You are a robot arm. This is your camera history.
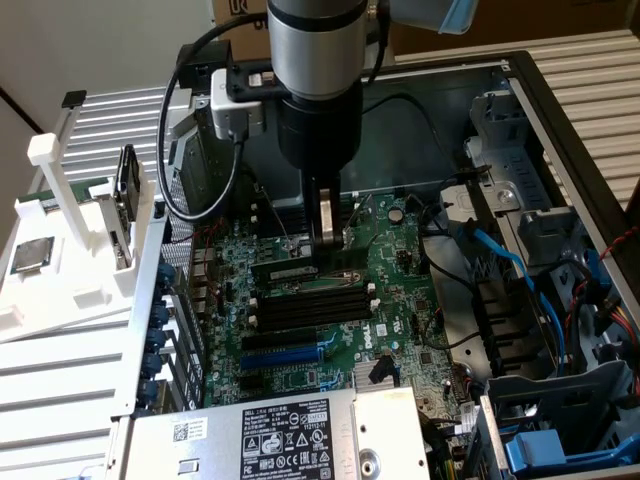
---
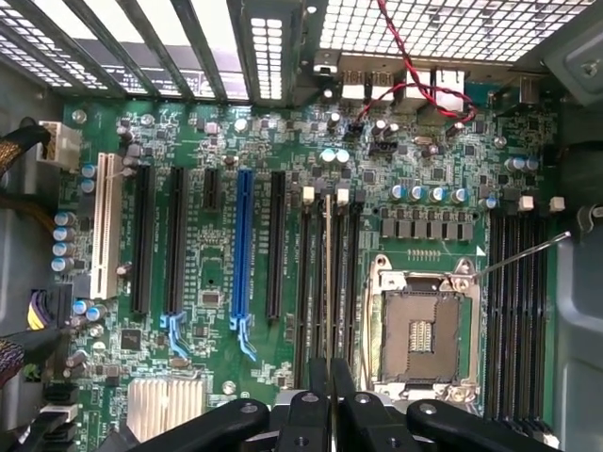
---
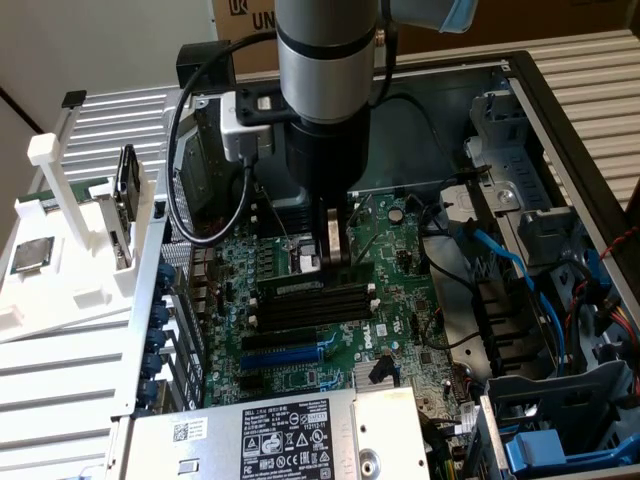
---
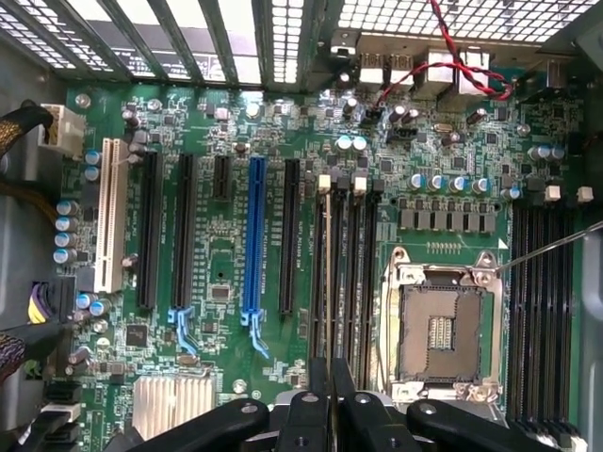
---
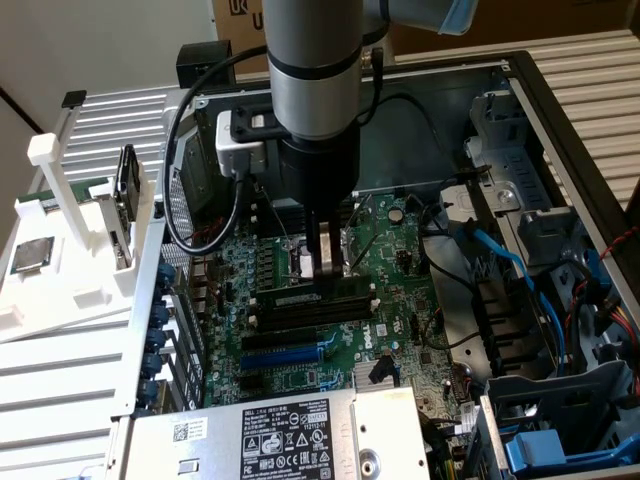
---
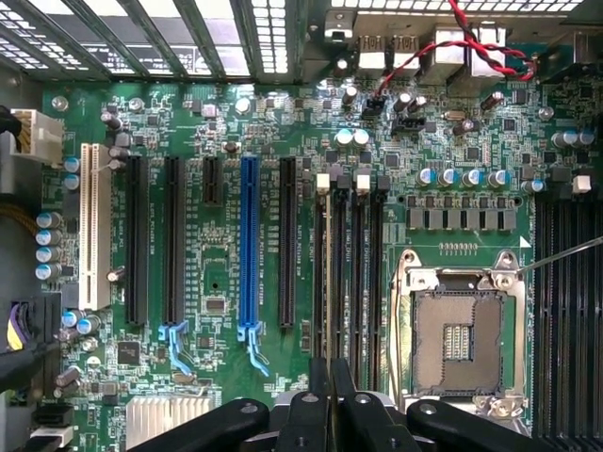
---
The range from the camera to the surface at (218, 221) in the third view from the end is 22.3 cm.
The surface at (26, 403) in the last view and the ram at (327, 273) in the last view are 16.3 cm apart.
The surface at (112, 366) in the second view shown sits 22.6 cm from the camera.
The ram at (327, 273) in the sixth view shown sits 20.4 cm from the camera.
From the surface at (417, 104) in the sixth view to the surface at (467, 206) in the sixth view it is 6.3 cm.
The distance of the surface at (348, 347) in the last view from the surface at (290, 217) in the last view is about 7.8 cm.
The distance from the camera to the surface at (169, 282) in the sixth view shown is 19.8 cm.
